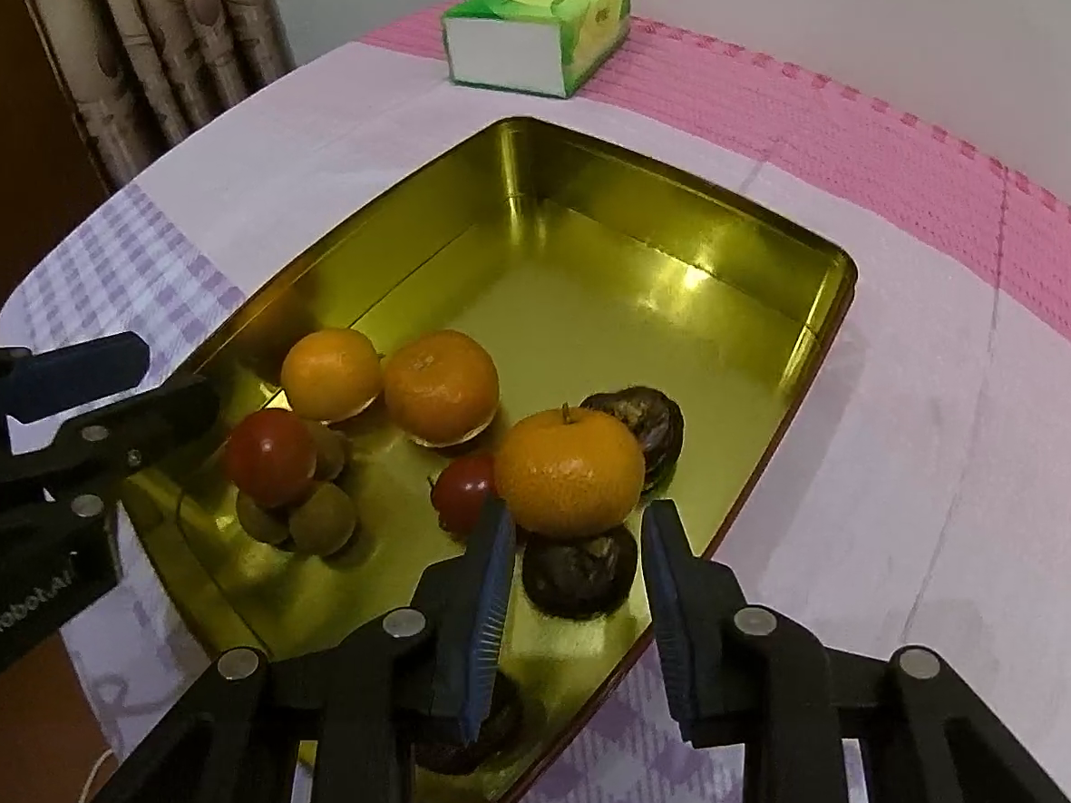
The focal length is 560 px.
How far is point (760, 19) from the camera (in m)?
0.37
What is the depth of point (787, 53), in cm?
37.7
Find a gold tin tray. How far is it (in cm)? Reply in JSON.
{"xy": [597, 266], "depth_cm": 25.0}
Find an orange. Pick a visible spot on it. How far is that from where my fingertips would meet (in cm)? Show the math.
Where the fingertips would meet: pixel (581, 527), depth ≈ 12.9 cm
Orange: pixel (567, 467), depth ≈ 14.5 cm
Ahead = object depth - fingertip depth = 14.5 - 12.9 = 1.6 cm
Right of the fingertips ≈ -0.4 cm
Down from the fingertips ≈ -1.2 cm
Distance = sqrt(ahead^2 + right^2 + down^2) = sqrt(1.6^2 + (-0.4)^2 + (-1.2)^2) = 2.0 cm
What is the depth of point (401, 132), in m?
0.33
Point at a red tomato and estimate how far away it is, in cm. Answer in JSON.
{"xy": [269, 463], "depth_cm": 15.1}
